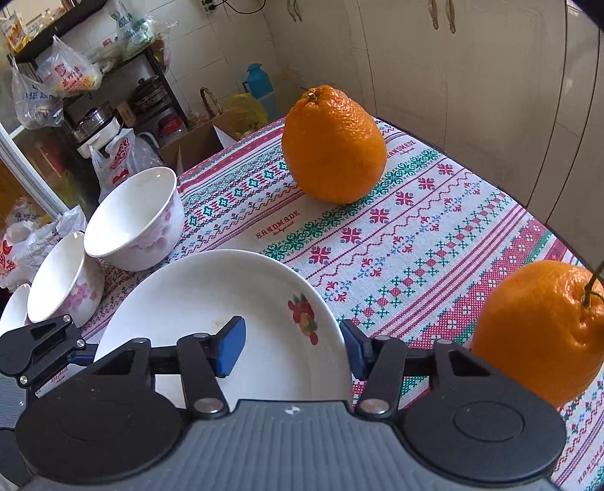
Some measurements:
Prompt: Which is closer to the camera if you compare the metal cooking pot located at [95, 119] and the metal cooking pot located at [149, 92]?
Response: The metal cooking pot located at [95, 119].

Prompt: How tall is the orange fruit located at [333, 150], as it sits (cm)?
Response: Roughly 8.9 centimetres.

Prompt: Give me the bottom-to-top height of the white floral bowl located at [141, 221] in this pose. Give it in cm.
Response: Roughly 5.5 centimetres.

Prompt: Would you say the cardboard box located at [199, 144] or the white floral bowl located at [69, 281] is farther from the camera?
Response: The cardboard box.

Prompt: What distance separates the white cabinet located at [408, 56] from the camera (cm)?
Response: Roughly 71.1 centimetres.

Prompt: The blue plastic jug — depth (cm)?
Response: Roughly 133.8 centimetres.

